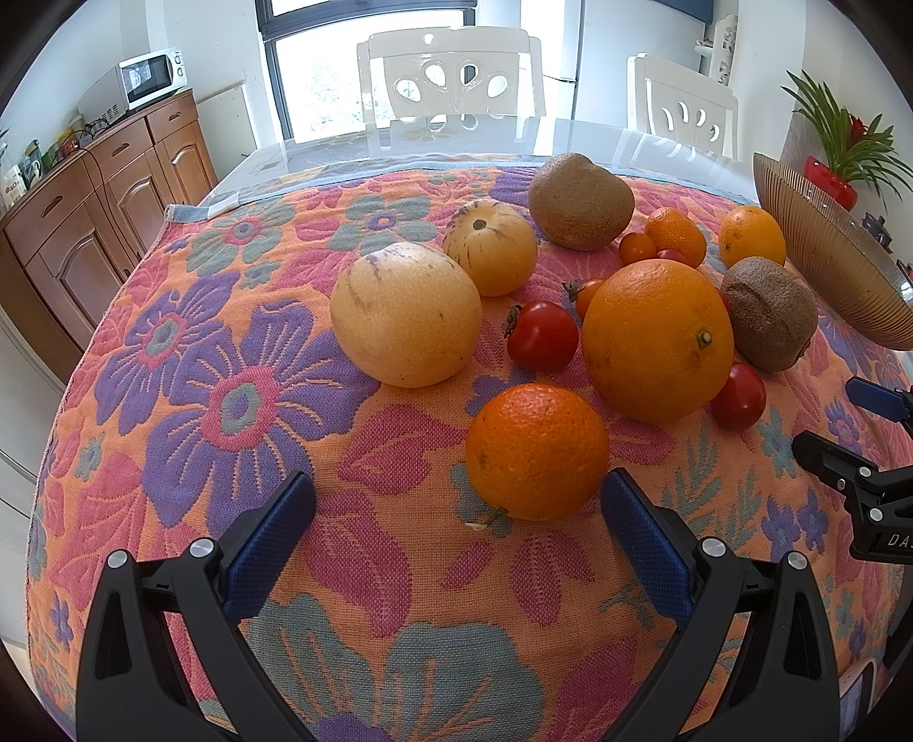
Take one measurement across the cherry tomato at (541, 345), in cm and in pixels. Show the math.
Actual span: about 2.7 cm
Edges: (541, 372), (543, 301)
Apparent span = sqrt((543 - 541)^2 + (372 - 301)^2) = 71 px
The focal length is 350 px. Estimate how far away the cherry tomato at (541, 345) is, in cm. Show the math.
Distance from the camera = focal length * actual span / apparent span = 350 * 2.7 / 71 = 13.3 cm
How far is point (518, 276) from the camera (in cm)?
14.5
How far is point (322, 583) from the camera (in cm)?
9.0
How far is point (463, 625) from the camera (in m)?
0.085
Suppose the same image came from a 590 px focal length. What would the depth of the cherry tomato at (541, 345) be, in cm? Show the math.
Distance from the camera = focal length * actual span / apparent span = 590 * 2.7 / 71 = 22.4 cm
